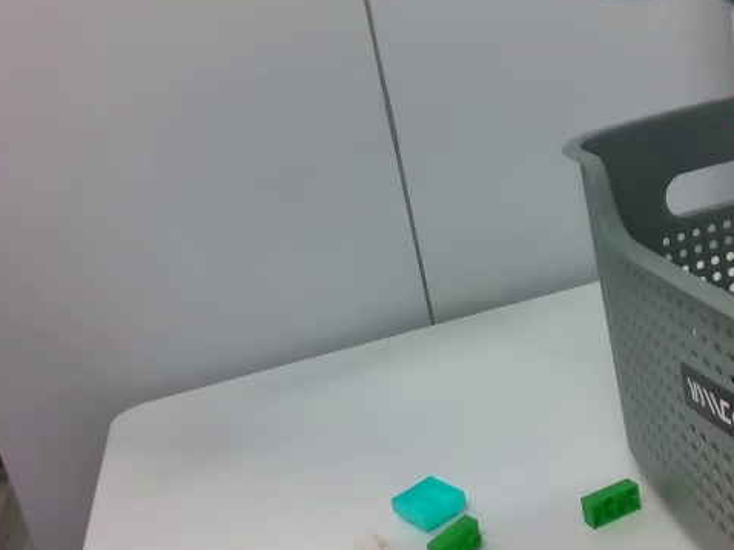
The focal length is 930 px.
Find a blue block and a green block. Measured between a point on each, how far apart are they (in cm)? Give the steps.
Blue block: at (430, 503), depth ≈ 55.1 cm
Green block: at (619, 500), depth ≈ 51.6 cm
Difference in the image plane ≈ 10.4 cm
Depth difference = 55.1 - 51.6 = 3.5 cm
Distance = √(difference in the image plane² + depth difference²) = √(10.4² + 3.5²) = 11.0 cm
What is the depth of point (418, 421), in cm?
68.0
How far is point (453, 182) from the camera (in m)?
0.840
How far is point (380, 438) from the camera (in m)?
0.667
